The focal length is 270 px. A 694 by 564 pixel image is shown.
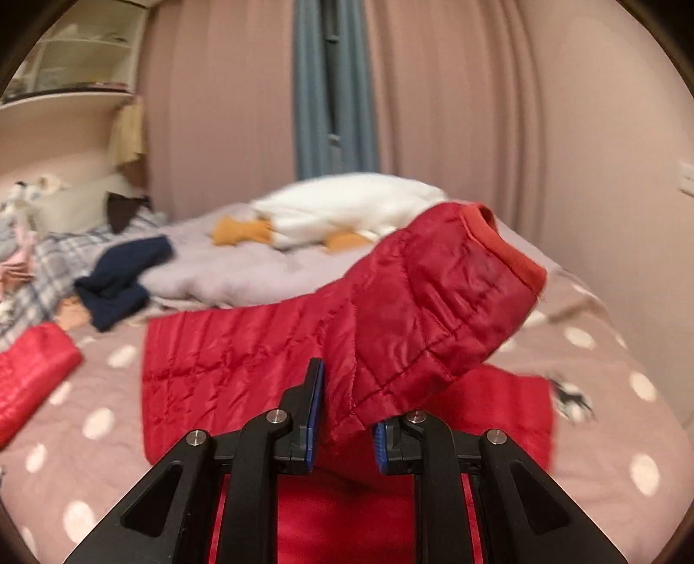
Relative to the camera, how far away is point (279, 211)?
2.211 ft

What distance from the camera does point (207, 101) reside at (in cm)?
102.9

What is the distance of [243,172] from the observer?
4.044 ft

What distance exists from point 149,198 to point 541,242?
7.332 ft

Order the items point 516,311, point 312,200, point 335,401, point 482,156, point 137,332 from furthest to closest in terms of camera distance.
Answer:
point 482,156, point 312,200, point 137,332, point 335,401, point 516,311

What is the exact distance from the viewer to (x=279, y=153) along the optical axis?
117.1 cm

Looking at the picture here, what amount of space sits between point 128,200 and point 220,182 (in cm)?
53.8

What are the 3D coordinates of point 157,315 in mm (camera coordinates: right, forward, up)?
(-455, 533, -41)

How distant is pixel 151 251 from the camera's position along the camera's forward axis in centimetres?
66.3

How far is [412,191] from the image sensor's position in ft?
2.400

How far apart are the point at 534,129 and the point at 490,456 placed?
5.165ft

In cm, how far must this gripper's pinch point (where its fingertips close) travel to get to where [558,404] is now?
35.0

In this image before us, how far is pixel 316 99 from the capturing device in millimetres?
1013

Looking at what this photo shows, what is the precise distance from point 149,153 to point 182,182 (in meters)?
0.356

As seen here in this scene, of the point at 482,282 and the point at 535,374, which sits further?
the point at 535,374

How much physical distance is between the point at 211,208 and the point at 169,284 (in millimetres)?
914

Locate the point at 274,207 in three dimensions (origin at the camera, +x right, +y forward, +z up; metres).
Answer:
(-0.193, 0.679, 0.247)

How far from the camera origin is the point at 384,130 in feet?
3.459

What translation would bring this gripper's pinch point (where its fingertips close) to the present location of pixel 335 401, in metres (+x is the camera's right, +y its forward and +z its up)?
(-0.004, -0.036, -0.003)

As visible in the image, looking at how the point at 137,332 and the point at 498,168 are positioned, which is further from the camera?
the point at 498,168

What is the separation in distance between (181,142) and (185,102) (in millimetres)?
259

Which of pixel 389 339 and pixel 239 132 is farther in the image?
pixel 239 132

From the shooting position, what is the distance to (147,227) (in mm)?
1034

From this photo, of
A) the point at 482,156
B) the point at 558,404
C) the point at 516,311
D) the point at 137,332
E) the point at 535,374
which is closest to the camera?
the point at 516,311

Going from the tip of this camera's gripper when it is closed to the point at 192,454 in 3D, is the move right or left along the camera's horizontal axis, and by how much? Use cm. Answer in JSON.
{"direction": "left", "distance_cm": 4.4}

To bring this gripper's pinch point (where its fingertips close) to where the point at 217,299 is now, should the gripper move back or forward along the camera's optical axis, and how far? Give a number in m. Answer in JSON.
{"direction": "forward", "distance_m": 0.402}

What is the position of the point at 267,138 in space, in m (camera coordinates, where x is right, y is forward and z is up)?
(-0.394, 1.137, 0.807)
